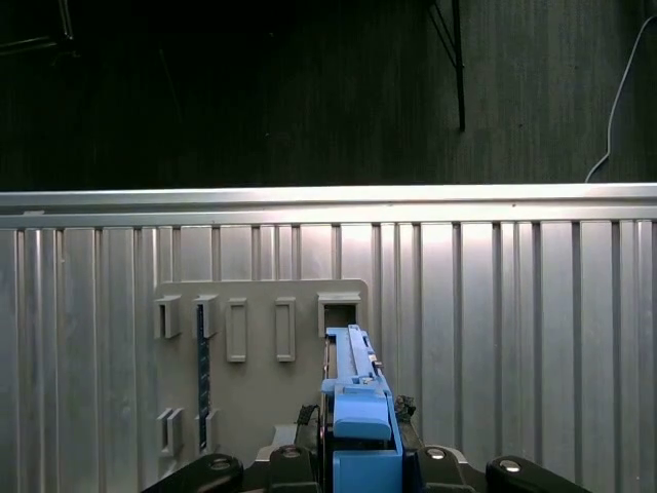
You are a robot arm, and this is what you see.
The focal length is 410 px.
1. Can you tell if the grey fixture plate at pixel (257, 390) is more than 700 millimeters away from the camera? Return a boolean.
false
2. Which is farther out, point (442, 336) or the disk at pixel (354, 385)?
Point (442, 336) is the farther one.
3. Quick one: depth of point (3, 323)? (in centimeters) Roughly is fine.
Roughly 40 centimeters.
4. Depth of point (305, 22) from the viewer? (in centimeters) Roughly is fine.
Approximately 120 centimeters.
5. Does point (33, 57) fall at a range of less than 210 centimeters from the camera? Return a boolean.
true
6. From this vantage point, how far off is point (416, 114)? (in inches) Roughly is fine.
It's about 47 inches away.
